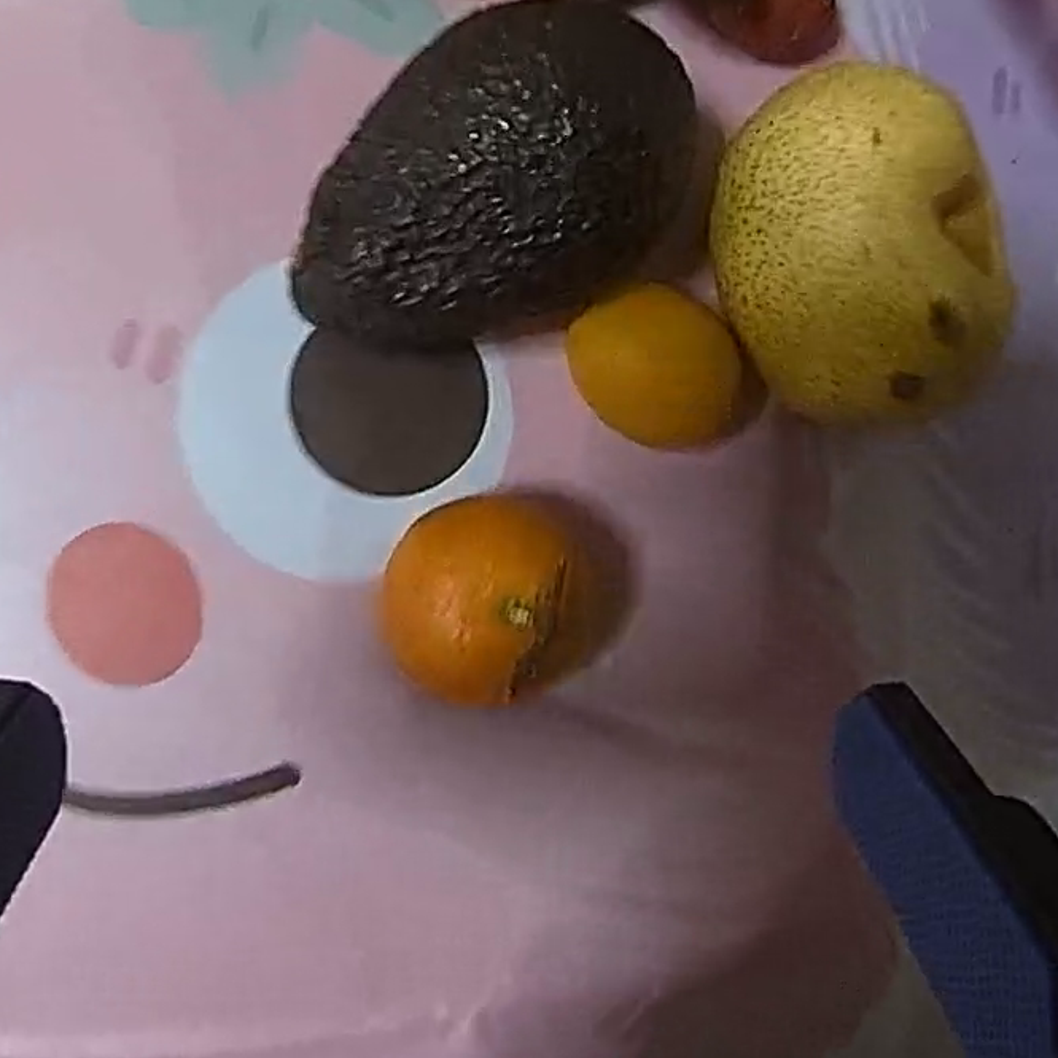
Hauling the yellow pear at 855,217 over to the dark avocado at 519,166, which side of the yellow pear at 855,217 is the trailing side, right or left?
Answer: Right
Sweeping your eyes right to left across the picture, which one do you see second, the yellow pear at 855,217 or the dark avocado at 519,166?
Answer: The dark avocado
